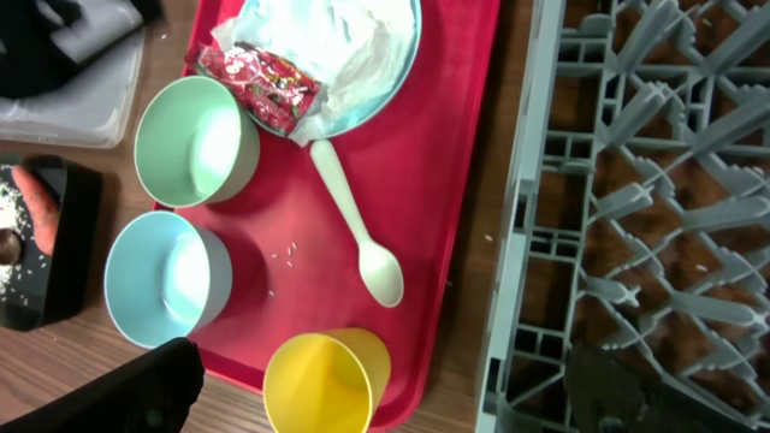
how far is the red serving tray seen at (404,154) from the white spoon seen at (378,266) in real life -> 9.7 centimetres
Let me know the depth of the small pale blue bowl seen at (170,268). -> 38.7 centimetres
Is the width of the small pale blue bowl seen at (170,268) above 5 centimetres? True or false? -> true
